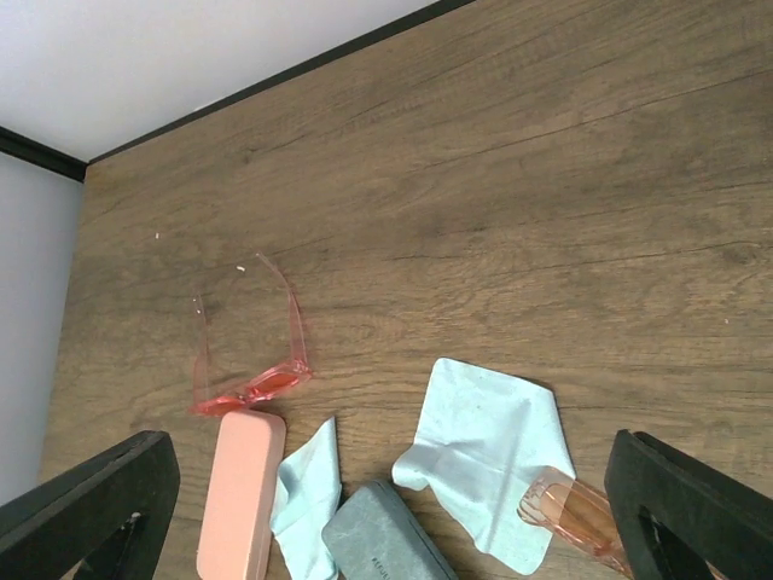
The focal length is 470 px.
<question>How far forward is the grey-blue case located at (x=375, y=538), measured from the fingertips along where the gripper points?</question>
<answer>The grey-blue case located at (x=375, y=538): 7.2in.</answer>
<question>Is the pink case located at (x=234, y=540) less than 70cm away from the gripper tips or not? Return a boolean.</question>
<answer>true</answer>
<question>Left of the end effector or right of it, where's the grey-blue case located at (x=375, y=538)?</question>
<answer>Left, that's it.</answer>
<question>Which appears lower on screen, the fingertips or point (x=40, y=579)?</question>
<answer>In the frame, point (x=40, y=579) appears lower than the fingertips.</answer>
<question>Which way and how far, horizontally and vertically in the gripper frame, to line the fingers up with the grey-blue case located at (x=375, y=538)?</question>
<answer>The gripper should go 0.4in to the left and 10.5in down.</answer>
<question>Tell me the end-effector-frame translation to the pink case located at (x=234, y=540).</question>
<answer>The fingertips will meet the pink case located at (x=234, y=540) after a gripper-frame move of 5.8in to the left, 13.2in down and 9.0in forward.</answer>
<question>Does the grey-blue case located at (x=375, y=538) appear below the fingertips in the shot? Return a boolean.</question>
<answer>True.</answer>
